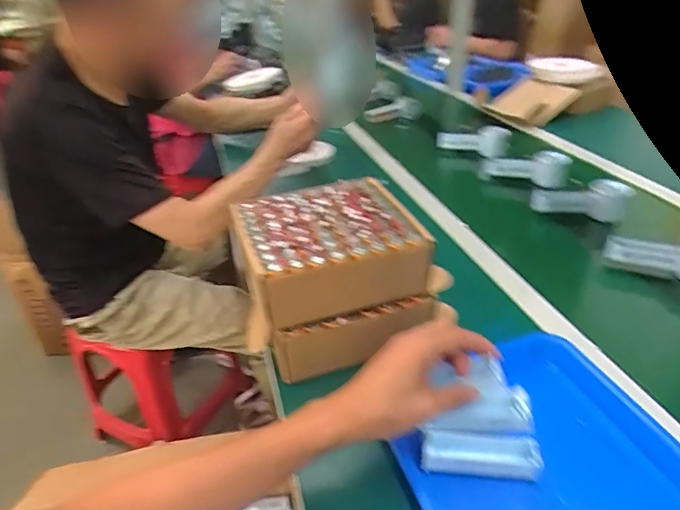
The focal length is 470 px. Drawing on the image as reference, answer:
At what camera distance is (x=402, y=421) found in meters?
0.394

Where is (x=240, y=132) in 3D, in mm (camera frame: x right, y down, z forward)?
(-258, -319, 1211)

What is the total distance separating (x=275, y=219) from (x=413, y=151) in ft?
3.032

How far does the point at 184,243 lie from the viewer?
2.864 ft

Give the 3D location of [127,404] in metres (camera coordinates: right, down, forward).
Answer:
(-0.616, 0.434, 1.346)

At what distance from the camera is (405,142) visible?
1360 millimetres

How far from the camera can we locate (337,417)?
39.0cm

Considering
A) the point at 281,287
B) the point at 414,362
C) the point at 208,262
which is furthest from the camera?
the point at 208,262

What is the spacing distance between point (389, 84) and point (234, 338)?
0.890 meters

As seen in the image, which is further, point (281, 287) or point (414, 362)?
point (281, 287)

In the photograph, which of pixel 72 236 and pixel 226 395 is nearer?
pixel 72 236

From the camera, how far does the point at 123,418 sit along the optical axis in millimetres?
1325

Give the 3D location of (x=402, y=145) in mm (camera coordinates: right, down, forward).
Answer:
(184, -321, 1364)

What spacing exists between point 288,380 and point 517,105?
3.653 feet

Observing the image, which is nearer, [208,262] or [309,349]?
[309,349]

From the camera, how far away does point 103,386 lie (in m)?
1.329

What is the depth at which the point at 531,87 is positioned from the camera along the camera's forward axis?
129.6cm

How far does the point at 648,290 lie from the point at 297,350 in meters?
0.575

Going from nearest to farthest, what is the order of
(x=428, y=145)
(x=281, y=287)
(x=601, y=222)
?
1. (x=281, y=287)
2. (x=601, y=222)
3. (x=428, y=145)

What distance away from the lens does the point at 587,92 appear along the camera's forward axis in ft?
4.041

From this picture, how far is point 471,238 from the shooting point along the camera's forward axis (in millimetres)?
852

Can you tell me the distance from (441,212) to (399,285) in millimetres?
904

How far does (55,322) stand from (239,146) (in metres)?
0.874
